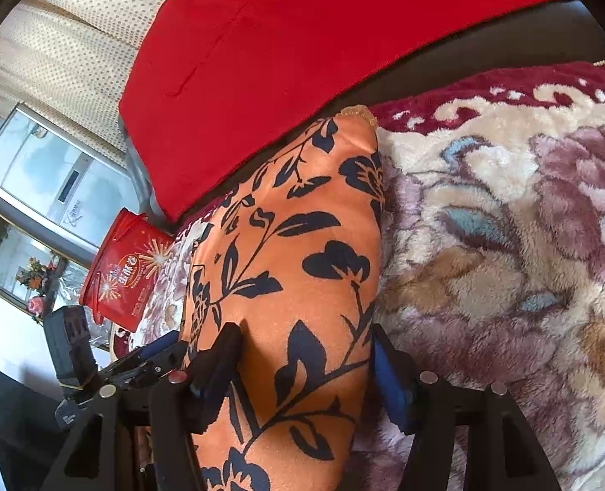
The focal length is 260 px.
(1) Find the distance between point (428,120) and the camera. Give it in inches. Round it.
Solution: 6 inches
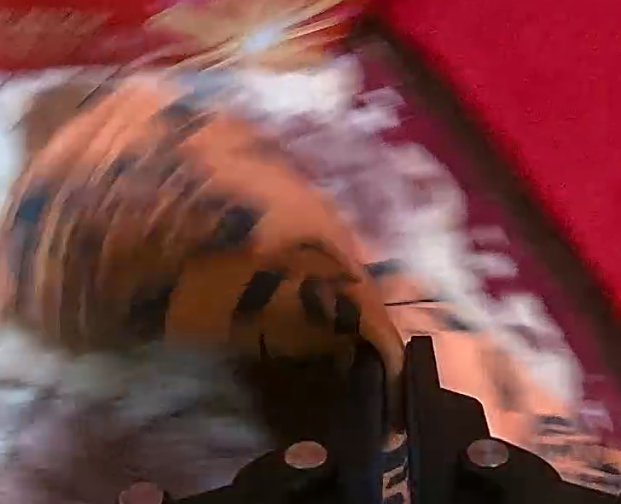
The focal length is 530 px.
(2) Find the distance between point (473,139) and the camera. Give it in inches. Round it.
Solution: 11 inches
